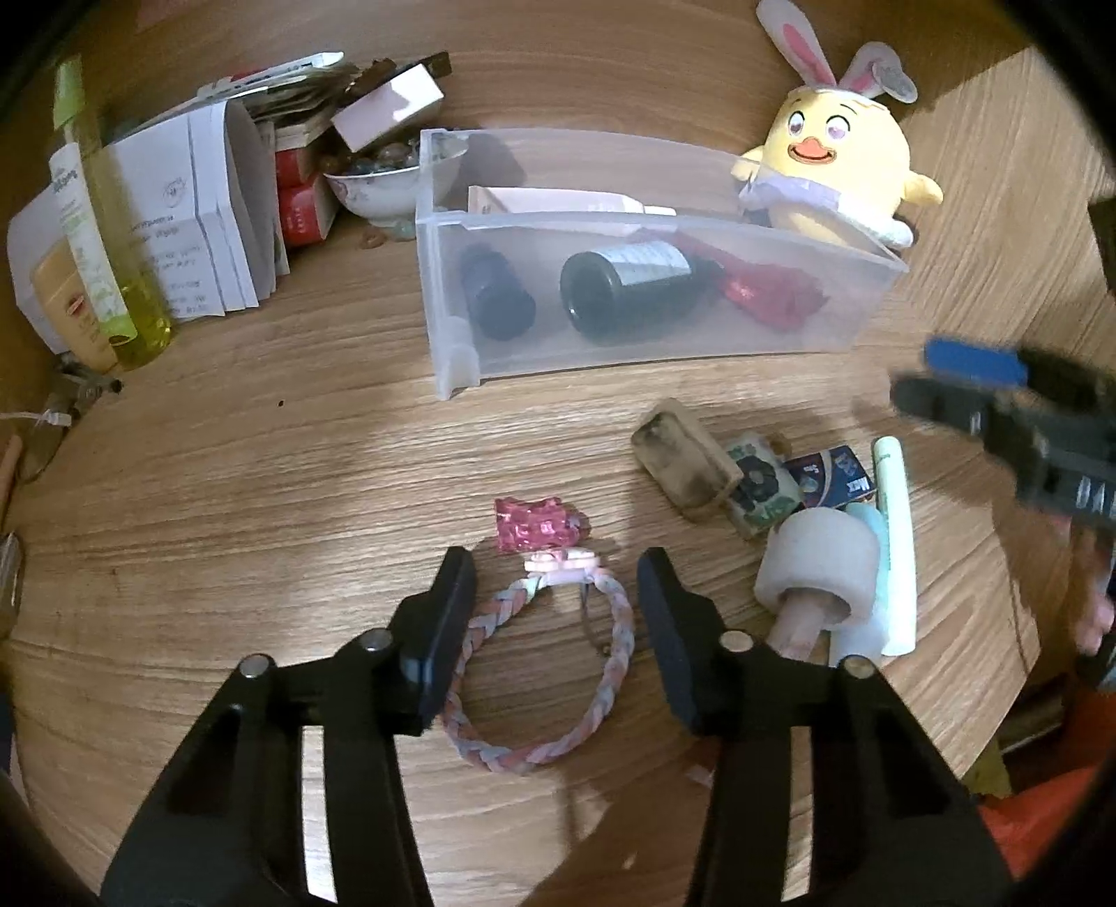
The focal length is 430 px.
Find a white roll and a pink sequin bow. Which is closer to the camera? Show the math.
White roll: at (817, 569), depth ≈ 10.1 cm
Pink sequin bow: at (534, 524), depth ≈ 13.6 cm
Depths: 10.1 < 13.6
Answer: white roll
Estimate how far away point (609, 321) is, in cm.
16.5
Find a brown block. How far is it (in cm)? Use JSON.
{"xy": [684, 465], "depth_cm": 14.1}
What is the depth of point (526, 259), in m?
0.129
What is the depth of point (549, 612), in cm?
12.2
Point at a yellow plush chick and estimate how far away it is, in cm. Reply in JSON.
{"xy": [834, 168], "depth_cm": 24.0}
